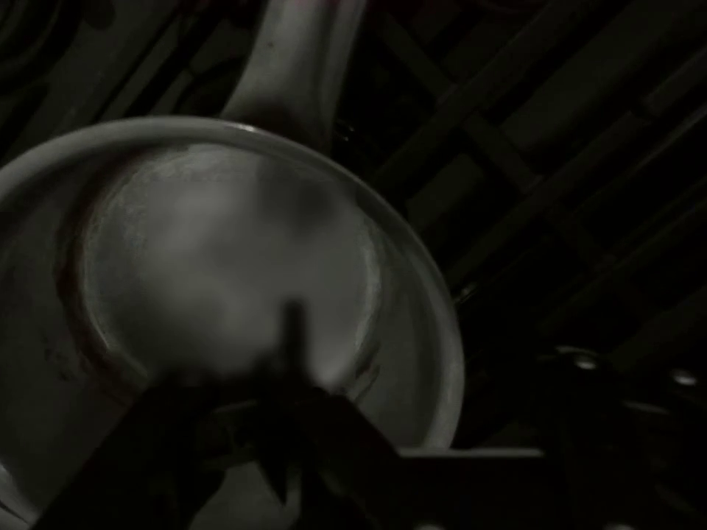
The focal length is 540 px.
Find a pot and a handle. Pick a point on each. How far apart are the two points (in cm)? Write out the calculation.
Pot: at (1, 309), depth: about 17.3 cm
Handle: at (294, 67), depth: about 12.3 cm
Difference in the image plane: about 11.1 cm
Depth difference = 17.3 - 12.3 = 5.0 cm
Total distance = sqrt(difference in the image plane^2 + depth difference^2) = sqrt(11.1^2 + 5.0^2) = 12.2 cm
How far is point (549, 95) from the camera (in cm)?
20.7
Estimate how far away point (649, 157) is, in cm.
21.4
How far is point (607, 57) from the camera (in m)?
0.202
